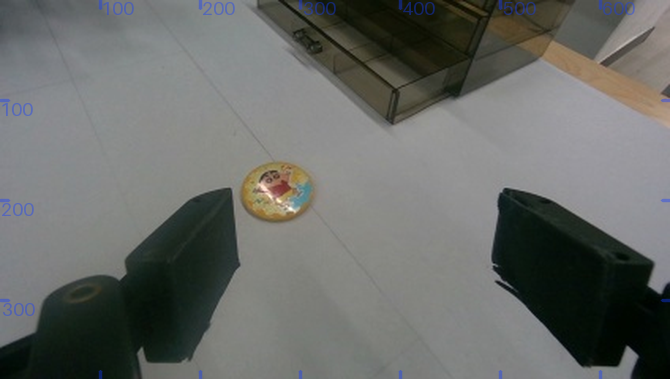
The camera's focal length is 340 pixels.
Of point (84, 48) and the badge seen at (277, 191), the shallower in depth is the badge seen at (277, 191).
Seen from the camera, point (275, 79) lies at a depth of 29 cm.
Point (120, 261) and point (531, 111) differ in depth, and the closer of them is point (120, 261).
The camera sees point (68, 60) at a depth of 29 cm.
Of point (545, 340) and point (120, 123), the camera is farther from point (120, 123).
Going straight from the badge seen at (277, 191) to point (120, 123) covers 13 cm.
